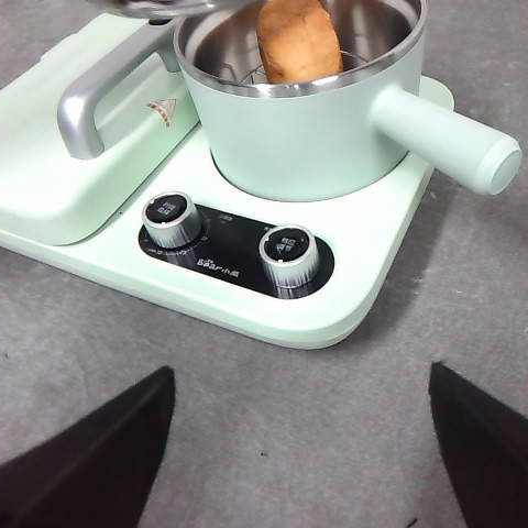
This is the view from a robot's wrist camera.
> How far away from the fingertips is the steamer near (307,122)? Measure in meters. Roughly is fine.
Something like 0.19 m.
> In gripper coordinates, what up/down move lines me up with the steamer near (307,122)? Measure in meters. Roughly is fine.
It's 0.04 m up.
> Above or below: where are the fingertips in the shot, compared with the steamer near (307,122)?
The fingertips appear below the steamer near (307,122) in the shot.
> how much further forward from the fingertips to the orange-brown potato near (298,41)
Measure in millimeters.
235 mm.
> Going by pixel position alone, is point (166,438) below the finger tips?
Yes.
